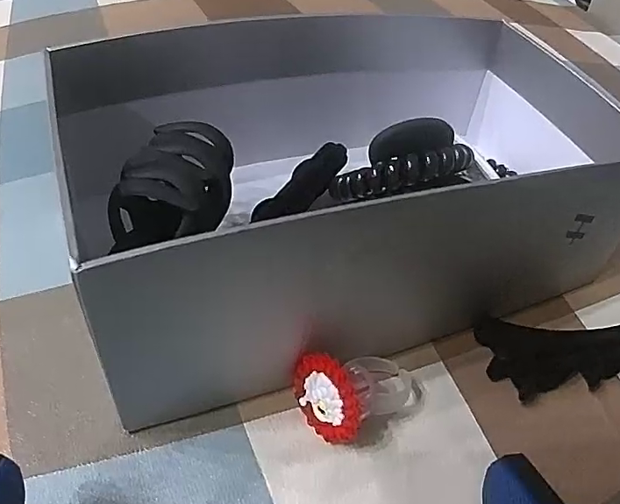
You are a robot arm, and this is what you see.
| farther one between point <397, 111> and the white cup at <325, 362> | Not in frame |
| pixel of the black toothed hair clip | <572, 358> |
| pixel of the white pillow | Not in the image |
| range point <439, 330> to point <167, 173> | 3.6 inches |
